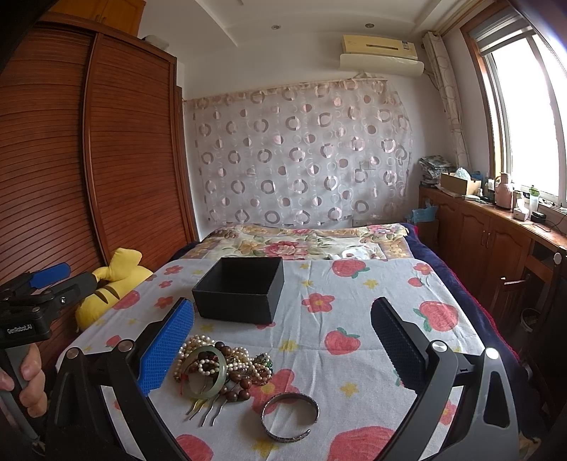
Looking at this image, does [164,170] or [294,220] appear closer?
[164,170]

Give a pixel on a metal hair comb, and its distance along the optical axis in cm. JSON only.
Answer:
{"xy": [207, 410], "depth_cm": 17.6}

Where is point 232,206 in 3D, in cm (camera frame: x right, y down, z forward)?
(-54.8, -35.9, 231.8)

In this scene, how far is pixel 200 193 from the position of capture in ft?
7.593

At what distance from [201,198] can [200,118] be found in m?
0.921

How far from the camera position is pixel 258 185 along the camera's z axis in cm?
219.7

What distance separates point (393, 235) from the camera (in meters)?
1.226

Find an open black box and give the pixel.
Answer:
[241, 291]

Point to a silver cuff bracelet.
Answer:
(291,417)

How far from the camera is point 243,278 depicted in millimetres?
425

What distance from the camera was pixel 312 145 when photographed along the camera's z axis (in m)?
1.978

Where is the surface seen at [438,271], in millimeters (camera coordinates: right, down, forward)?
(734, 153, 833)

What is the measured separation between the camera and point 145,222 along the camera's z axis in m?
1.013

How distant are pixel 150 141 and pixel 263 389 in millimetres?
1298

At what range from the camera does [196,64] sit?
1806mm

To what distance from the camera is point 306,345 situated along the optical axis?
27.0 cm

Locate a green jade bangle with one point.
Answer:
(209, 372)

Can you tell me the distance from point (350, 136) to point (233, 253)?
61.68 inches

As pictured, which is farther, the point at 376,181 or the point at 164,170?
the point at 376,181

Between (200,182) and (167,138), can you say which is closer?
(167,138)

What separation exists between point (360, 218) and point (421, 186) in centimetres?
74.8
